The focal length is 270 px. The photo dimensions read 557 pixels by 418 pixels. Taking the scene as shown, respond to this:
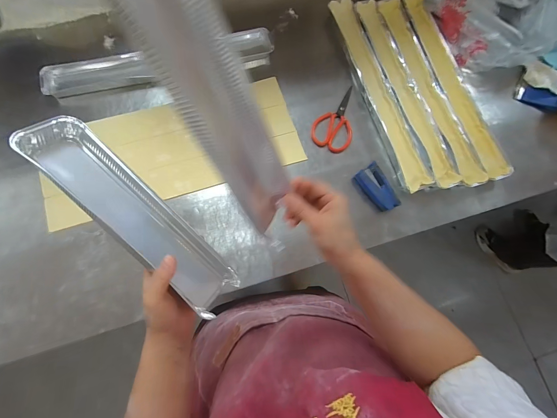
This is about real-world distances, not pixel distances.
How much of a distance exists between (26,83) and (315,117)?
0.747 meters

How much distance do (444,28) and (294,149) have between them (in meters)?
0.564

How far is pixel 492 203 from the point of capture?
2.199ft

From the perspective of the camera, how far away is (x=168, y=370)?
31.4cm

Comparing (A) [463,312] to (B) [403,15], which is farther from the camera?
(A) [463,312]

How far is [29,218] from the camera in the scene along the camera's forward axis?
22.48 inches

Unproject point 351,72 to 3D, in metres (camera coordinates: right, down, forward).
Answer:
(0.195, -0.366, 0.729)

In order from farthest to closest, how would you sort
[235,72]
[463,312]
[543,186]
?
[463,312], [543,186], [235,72]

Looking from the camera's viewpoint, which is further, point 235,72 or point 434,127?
point 434,127

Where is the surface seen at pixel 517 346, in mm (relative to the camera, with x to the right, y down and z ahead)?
(1186, 684, 1415)

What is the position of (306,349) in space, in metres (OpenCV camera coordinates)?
(0.037, 0.194, 0.379)

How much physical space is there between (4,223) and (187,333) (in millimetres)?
554

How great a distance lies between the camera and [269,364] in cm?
33.1

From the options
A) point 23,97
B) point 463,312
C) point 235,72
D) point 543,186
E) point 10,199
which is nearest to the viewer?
point 235,72

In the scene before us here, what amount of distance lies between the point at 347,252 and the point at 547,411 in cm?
181.0

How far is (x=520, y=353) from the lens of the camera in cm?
140.7

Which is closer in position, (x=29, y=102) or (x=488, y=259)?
(x=29, y=102)

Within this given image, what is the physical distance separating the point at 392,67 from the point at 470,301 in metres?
1.307

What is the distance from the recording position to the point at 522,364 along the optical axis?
140.4cm

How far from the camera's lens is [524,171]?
695 mm

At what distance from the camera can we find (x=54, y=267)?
552mm

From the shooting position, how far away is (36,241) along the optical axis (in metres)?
0.560

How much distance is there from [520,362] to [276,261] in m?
1.578
